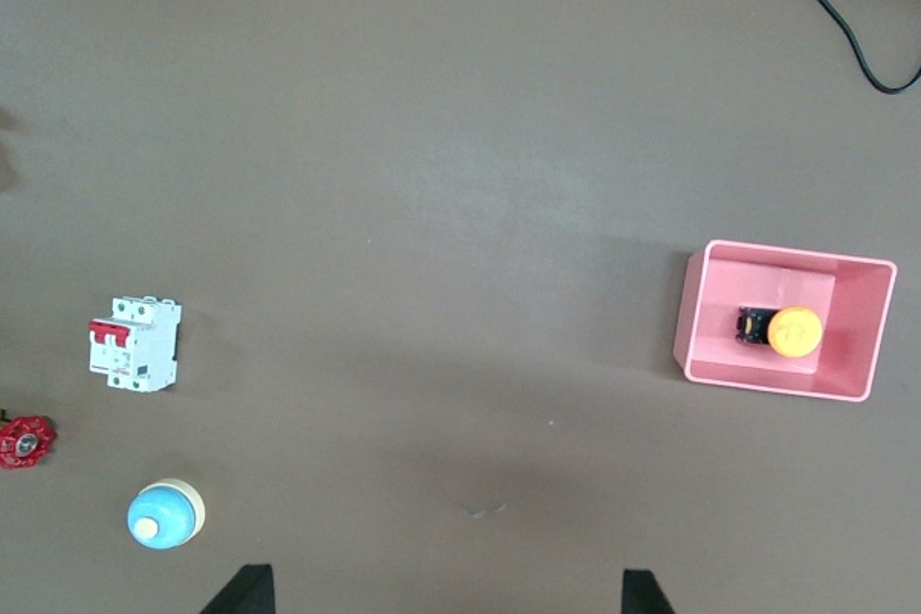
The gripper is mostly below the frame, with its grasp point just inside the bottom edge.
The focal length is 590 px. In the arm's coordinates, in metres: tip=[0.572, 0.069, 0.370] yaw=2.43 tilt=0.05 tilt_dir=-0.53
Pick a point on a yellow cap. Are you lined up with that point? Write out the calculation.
Yellow cap: at (791, 332)
Spot straight below the gripper: (497, 382)
Offset right in the picture ~ 0.223 m
Offset up in the picture ~ 0.049 m
Picture right, in the arm's axes = (cos(yaw), sin(yaw)) = (cos(2.43), sin(2.43)) = (-0.757, 0.653)
Picture up, in the arm's axes = (-sin(yaw), cos(yaw)) = (-0.653, -0.757)
Move = offset right * picture right + offset up * picture up = 0.223 * (-0.757, 0.653) + 0.049 * (-0.653, -0.757) = (-0.201, 0.109) m
New position = tip + move = (0.572, 0.069) + (-0.201, 0.109) = (0.371, 0.178) m
Length of the move = sqrt((-0.201)**2 + 0.109**2) = 0.229 m
Lined up (within 0.02 m)? 0.229 >= 0.02, so no
